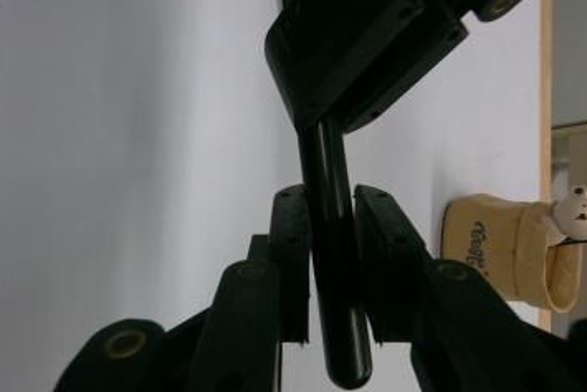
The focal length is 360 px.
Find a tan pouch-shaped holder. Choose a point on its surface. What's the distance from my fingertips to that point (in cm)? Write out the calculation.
Where the fingertips would meet: pixel (328, 214), depth ≈ 11.2 cm
Tan pouch-shaped holder: pixel (495, 232), depth ≈ 25.8 cm
Forward = object depth - fingertip depth = 25.8 - 11.2 = 14.6 cm
Right of the fingertips ≈ 13.2 cm
Down from the fingertips ≈ 2.2 cm
Distance = √(forward² + right² + down²) = √(14.6² + 13.2² + 2.2²) = 19.8 cm
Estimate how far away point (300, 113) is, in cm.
7.5
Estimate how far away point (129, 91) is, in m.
0.158
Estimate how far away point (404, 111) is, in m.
0.272
